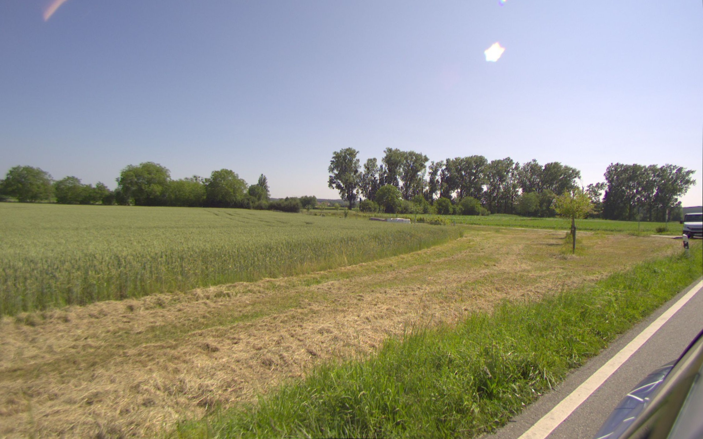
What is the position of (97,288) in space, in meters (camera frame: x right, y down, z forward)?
(-5.03, 1.42, 7.33)

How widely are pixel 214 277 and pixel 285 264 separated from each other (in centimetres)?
248

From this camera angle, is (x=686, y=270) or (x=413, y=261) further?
(x=413, y=261)

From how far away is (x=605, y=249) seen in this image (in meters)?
21.6

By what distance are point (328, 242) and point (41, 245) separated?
8.57 m

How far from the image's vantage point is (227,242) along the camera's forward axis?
41.1 feet

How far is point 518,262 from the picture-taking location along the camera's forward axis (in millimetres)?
15304

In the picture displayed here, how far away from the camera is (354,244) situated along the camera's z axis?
1445cm

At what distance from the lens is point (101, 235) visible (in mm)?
14469

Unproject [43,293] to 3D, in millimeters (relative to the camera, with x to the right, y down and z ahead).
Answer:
(-5751, 1423, 6891)

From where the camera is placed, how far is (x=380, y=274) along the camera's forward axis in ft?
38.2

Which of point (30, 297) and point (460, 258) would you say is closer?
point (30, 297)

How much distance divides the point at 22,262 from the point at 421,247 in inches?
614

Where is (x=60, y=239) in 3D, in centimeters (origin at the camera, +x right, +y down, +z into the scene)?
(-1006, 80, 1277)

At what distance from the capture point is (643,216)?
34.5 m

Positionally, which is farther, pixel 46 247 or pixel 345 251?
pixel 345 251

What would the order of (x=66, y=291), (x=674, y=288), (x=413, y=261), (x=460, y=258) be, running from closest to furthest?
(x=66, y=291) < (x=674, y=288) < (x=413, y=261) < (x=460, y=258)

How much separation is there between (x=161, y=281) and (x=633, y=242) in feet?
103

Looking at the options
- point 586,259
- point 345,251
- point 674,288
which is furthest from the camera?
point 586,259

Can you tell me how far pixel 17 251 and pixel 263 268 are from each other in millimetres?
5578

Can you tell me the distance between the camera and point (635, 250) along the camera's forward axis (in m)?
20.7

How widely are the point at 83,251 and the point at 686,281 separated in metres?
14.1

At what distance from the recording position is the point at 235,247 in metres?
10.9
